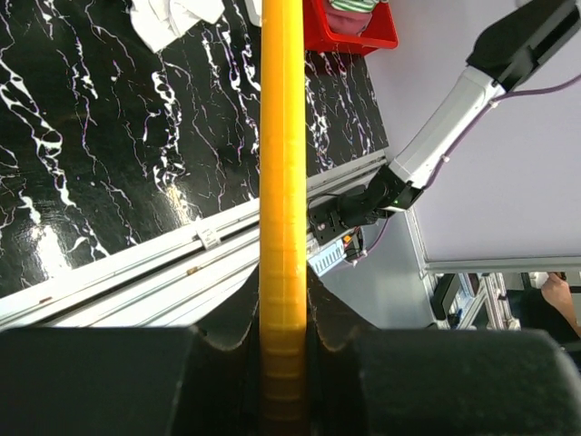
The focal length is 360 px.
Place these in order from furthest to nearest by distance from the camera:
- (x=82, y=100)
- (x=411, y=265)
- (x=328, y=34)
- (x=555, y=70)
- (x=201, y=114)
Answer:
(x=411, y=265) > (x=555, y=70) > (x=328, y=34) > (x=201, y=114) > (x=82, y=100)

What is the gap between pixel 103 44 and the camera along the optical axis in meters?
0.417

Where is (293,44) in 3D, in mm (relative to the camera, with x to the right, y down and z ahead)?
(0, -43, 86)

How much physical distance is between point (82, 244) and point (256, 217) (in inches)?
9.86

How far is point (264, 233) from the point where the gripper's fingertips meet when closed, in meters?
0.069

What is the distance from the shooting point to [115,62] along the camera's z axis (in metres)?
0.426

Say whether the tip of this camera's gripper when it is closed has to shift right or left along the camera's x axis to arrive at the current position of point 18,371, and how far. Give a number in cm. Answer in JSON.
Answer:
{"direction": "left", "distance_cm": 2.2}

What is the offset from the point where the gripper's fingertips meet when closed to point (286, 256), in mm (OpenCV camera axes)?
(1, -11, -69)

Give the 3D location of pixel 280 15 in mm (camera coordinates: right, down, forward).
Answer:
(-3, -51, 87)

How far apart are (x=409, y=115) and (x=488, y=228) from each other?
328 mm

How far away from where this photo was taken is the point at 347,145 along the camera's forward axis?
75.9 cm

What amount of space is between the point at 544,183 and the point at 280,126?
2.759 ft

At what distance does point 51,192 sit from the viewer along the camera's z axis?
36.2cm

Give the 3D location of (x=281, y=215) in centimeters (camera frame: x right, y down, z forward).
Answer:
(-0.2, -0.1, 8.1)

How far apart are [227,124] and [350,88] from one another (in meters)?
0.383

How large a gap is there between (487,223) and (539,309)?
845mm

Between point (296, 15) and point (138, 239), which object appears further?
point (138, 239)

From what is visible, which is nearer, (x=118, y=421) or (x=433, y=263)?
(x=118, y=421)

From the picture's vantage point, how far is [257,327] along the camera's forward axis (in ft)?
0.303

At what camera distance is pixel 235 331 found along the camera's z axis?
0.075 meters

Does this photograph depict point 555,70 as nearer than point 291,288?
No

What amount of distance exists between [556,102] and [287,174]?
81.7cm

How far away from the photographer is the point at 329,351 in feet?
0.202

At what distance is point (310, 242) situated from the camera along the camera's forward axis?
2.079 feet

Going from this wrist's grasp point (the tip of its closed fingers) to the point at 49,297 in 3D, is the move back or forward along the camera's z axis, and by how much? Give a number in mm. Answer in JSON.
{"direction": "forward", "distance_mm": 202}

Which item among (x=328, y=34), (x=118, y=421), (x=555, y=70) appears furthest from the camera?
(x=555, y=70)

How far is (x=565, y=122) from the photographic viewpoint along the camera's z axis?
2.226 feet
